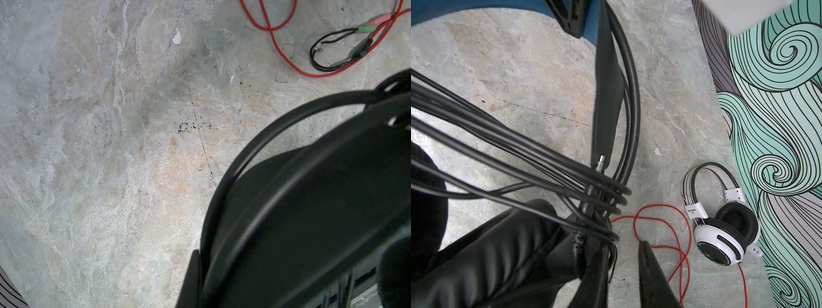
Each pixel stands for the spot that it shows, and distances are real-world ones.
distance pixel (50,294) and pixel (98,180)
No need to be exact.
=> 25 cm
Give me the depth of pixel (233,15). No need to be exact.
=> 28 cm
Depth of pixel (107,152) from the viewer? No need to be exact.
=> 32 cm
